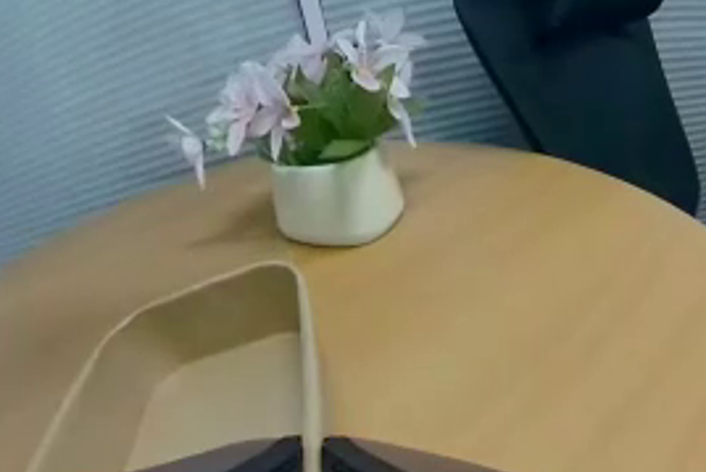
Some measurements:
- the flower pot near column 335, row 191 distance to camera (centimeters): 33.0
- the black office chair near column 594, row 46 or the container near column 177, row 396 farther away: black office chair
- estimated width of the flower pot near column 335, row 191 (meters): 0.071
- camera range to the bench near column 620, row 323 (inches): 7.8
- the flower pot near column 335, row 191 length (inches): 4.6
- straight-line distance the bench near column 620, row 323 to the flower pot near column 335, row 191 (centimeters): 22.7
